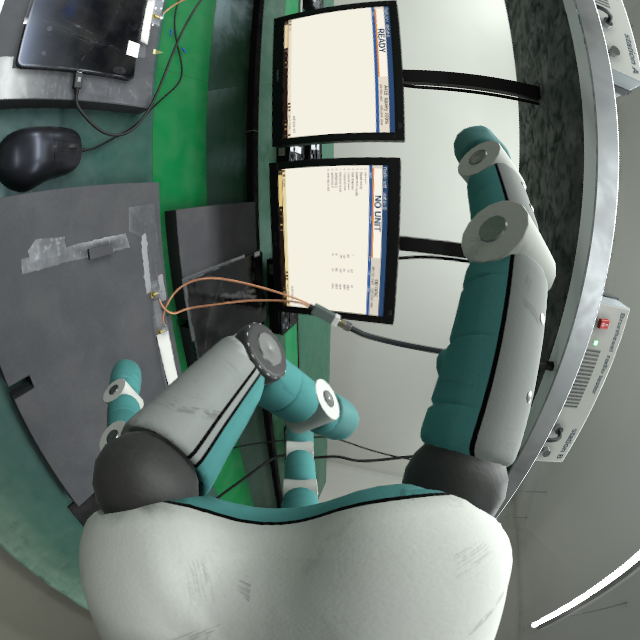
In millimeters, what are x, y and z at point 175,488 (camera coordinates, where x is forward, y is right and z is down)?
(38, -22, 26)

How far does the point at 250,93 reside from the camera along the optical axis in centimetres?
50.7

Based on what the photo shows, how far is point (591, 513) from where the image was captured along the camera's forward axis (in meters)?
1.08

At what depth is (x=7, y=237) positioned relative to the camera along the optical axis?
16.9 cm

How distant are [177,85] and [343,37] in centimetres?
34.7

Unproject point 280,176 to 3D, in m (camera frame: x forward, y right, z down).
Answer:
(0.584, -0.083, -0.300)

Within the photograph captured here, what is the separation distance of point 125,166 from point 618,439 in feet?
7.78

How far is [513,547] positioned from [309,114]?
335.0 centimetres

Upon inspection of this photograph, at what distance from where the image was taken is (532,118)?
451mm

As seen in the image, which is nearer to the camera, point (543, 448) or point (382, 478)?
point (543, 448)

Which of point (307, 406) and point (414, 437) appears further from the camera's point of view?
point (414, 437)

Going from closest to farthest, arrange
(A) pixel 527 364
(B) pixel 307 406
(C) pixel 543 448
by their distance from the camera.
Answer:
(A) pixel 527 364
(B) pixel 307 406
(C) pixel 543 448

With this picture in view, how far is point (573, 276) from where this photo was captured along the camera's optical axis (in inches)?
12.39

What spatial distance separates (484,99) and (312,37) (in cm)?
175.5

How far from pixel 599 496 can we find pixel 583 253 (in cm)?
198.0

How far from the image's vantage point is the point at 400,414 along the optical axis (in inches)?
100.84

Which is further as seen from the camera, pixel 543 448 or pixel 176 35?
pixel 543 448

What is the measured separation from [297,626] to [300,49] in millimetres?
744

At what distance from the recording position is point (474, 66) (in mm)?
1367

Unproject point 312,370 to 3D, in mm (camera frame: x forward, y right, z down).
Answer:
(1207, -30, 203)

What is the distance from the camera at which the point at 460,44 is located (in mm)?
1323

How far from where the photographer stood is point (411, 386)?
242.4 centimetres

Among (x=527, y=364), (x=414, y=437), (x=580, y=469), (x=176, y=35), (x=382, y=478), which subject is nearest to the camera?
(x=527, y=364)
